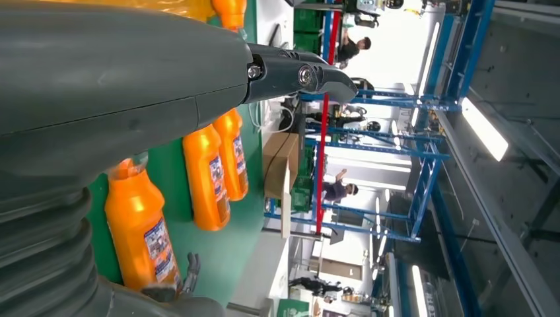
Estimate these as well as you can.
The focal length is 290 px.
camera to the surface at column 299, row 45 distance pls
Maybe 2.26m.
